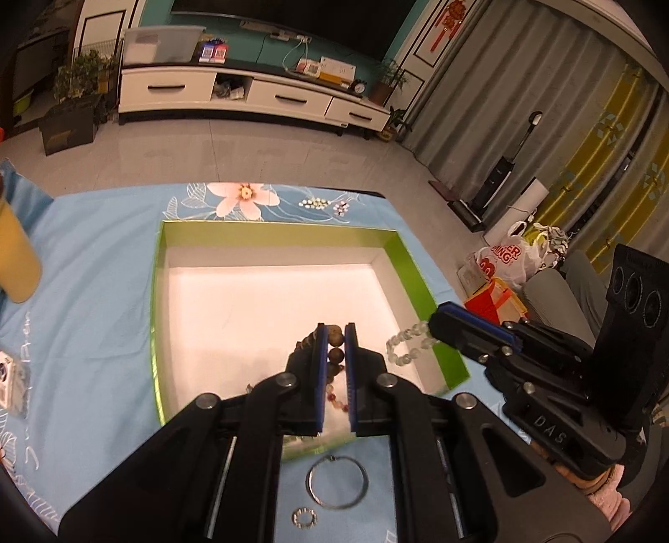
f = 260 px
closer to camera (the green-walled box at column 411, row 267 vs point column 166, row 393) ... Point column 166, row 393.
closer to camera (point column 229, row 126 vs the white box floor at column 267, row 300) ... The white box floor at column 267, row 300.
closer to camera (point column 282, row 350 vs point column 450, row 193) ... Point column 282, row 350.
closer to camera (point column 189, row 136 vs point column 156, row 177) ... Point column 156, row 177.
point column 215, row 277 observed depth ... 25.9 cm.
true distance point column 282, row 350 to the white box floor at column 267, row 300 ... 5.8 cm.
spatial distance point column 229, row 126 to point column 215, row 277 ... 152.6 cm.
